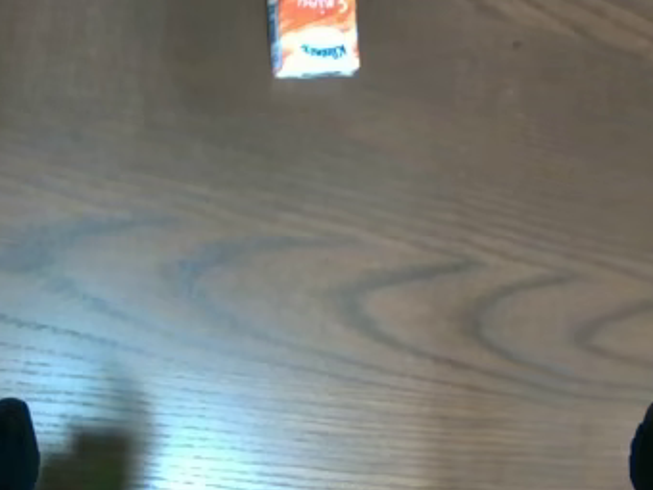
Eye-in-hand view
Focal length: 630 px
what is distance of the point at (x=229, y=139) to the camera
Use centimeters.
40.8 centimeters
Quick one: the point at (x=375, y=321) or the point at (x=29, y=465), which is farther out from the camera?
the point at (x=375, y=321)
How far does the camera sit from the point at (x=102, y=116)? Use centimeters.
38.8 centimeters
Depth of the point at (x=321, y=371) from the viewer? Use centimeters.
43.3 centimeters
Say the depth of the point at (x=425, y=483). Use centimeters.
45.8 centimeters
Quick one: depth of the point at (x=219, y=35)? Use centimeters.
40.2 centimeters
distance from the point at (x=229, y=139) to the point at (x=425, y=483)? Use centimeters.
28.1 centimeters
